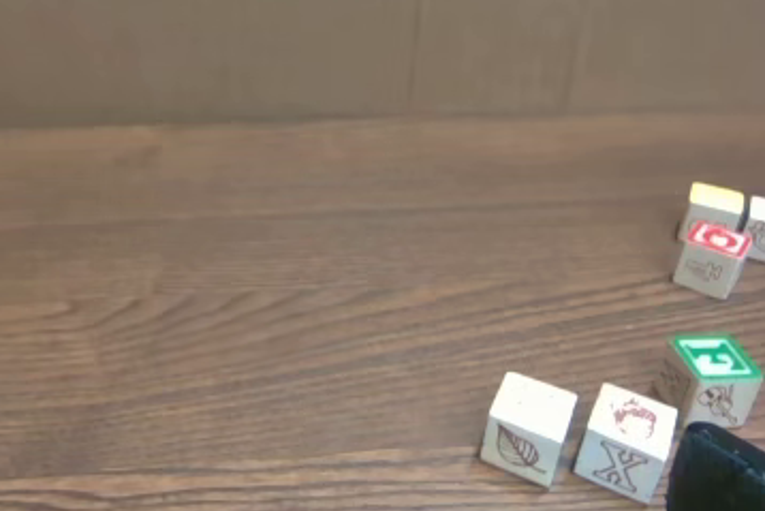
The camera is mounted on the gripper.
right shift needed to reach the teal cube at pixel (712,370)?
Yes.
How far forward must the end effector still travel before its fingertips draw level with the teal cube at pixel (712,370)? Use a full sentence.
To be level with the teal cube at pixel (712,370), the gripper must still advance 17.2 centimetres.
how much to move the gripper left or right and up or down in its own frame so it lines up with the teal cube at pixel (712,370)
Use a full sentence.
The sideways and vertical offset from the gripper's axis to the teal cube at pixel (712,370) is 18.2 centimetres to the right and 12.4 centimetres down.
